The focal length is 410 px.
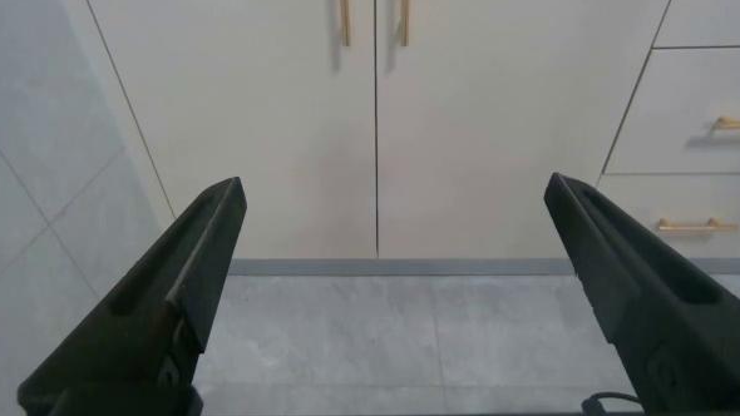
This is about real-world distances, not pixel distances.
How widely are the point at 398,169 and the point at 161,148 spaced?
0.424 meters

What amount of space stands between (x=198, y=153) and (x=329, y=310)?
44.5 centimetres

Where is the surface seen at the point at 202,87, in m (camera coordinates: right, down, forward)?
(-0.267, -0.193, 0.646)

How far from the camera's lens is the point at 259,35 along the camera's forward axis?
59.4 centimetres

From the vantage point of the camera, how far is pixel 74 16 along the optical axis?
578 millimetres

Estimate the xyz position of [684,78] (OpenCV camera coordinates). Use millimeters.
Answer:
(488, -202, 631)

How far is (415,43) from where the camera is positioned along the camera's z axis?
1.972ft

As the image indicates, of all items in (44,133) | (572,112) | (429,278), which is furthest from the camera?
(429,278)

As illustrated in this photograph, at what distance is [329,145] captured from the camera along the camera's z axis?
71.6 cm

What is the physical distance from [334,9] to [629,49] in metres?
0.440

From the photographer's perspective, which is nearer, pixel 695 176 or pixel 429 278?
pixel 695 176

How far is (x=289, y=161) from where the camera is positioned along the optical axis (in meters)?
0.735

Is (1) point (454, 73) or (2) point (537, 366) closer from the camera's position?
(1) point (454, 73)

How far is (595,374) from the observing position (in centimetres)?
80.2

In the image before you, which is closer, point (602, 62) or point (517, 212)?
point (602, 62)

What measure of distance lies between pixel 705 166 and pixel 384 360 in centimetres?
70.4

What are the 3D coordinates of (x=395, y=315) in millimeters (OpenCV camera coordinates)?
(57, 241, 923)

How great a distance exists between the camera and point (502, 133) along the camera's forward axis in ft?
2.288

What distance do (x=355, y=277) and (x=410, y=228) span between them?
239 mm

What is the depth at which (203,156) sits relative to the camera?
72.9 centimetres

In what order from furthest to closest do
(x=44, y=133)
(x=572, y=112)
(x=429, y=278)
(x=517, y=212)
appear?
(x=429, y=278) → (x=517, y=212) → (x=572, y=112) → (x=44, y=133)

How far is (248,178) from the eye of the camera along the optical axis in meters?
0.762

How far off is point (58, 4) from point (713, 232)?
122.9cm
